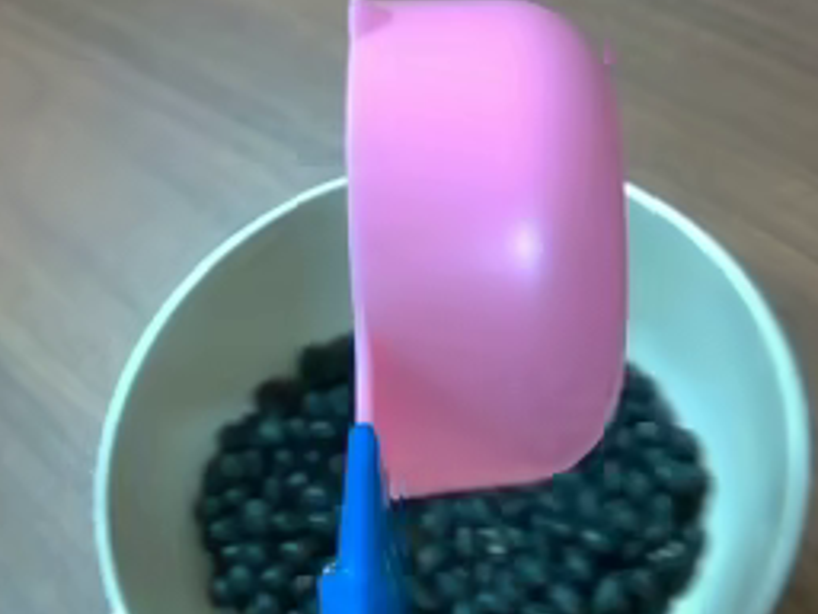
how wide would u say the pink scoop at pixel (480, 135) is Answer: about 3.5 centimetres
